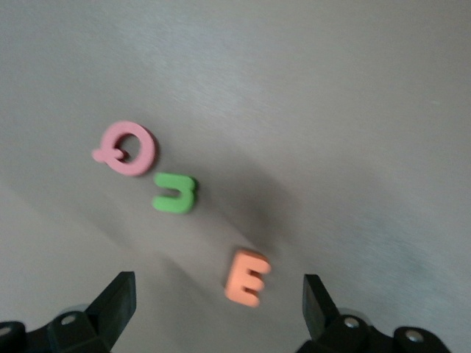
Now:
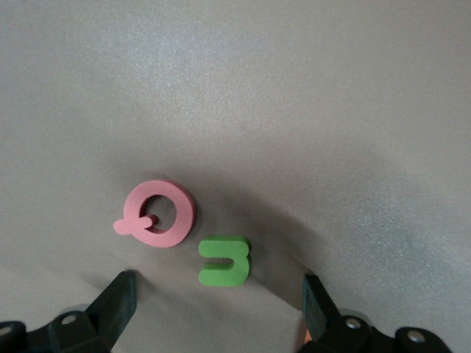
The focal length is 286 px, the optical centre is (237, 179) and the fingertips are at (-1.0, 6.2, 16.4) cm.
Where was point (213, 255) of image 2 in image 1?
[165, 186]
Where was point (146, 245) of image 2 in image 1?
[115, 173]
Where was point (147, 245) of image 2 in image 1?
[116, 172]
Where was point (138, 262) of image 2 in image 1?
[108, 187]
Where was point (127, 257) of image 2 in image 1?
[100, 182]
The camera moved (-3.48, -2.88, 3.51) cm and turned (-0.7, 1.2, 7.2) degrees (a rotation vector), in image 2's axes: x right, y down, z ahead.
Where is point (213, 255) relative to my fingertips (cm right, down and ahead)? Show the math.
Match in image 1: (165, 186)
Lens distortion: small
Without the rotation = (165, 186) rotated by (0.7, -1.2, -7.2) degrees = (160, 192)
Disparity in y = 192 - 255 = -63 px
Pixels from centre = 192 - 179 = 13 px
Depth = (focal length × move down - pixels from centre × move ahead) / disparity = (286 × (-2.88) - 13 × 3.51) / (-63) = (-823.68 - 45.63) / (-63) = -869.31 / (-63) = 13.8 cm
Right of the camera = (x - centre x) × depth / focal length = (213 - 237) × 13.8 / 286 = -1.2 cm
Down from the camera = (y - centre y) × depth / focal length = (255 - 179) × 13.8 / 286 = 3.7 cm
From the fingertips = (right, down, depth) - fingertips = (-1.2, 3.7, 13.8) - (-1.0, 6.2, 16.4) = (-0.2, -2.5, -2.6) cm
Would the fingertips close on that exact spot? no
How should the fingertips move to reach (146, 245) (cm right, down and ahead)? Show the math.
Match in image 1: (115, 173)
Lens distortion: small
Without the rotation = (115, 173) rotated by (0.7, -1.2, -7.2) degrees = (108, 185)
Disparity in y = 185 - 245 = -60 px
Pixels from centre = 185 - 179 = 6 px
Depth = (focal length × move down - pixels from centre × move ahead) / disparity = (286 × (-2.88) - 6 × 3.51) / (-60) = (-823.68 - 21.06) / (-60) = -844.74 / (-60) = 14.1 cm
Right of the camera = (x - centre x) × depth / focal length = (146 - 237) × 14.1 / 286 = -4.5 cm
Down from the camera = (y - centre y) × depth / focal length = (245 - 179) × 14.1 / 286 = 3.3 cm
From the fingertips = (right, down, depth) - fingertips = (-4.5, 3.3, 14.1) - (-1.0, 6.2, 16.4) = (-3.5, -2.9, -2.3) cm
Would the fingertips close on that exact spot? no
